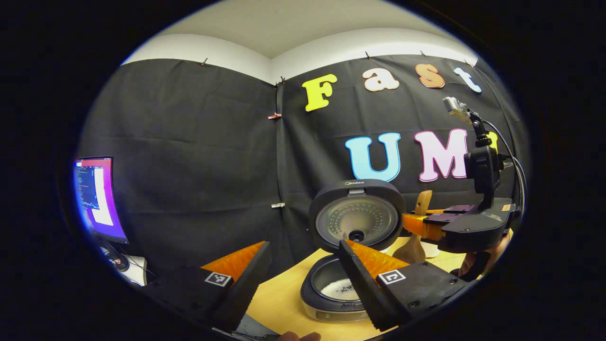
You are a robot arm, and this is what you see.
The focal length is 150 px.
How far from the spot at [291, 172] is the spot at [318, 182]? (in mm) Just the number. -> 225
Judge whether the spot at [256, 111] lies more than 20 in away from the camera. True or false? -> True
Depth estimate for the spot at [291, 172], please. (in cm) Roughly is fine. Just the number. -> 107
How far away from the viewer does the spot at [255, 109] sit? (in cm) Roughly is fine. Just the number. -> 100
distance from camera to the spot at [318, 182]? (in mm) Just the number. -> 952
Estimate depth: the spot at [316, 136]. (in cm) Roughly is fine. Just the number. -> 98
